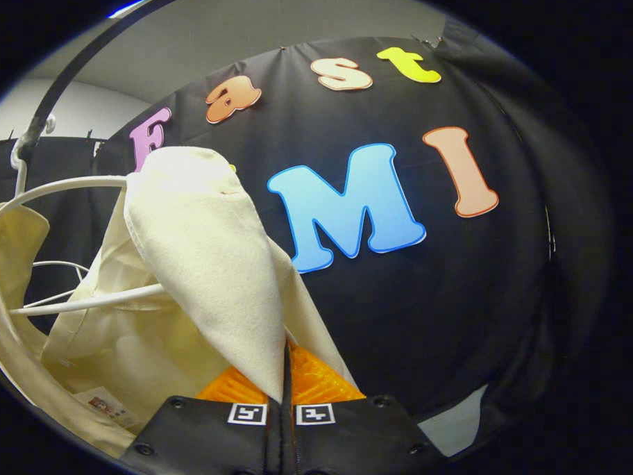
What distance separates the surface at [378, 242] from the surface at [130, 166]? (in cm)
Somewhere around 98.7 cm.
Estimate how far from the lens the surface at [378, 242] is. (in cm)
The camera is 51.5 cm from the surface at [378, 242].
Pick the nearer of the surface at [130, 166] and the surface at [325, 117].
I'd say the surface at [325, 117].
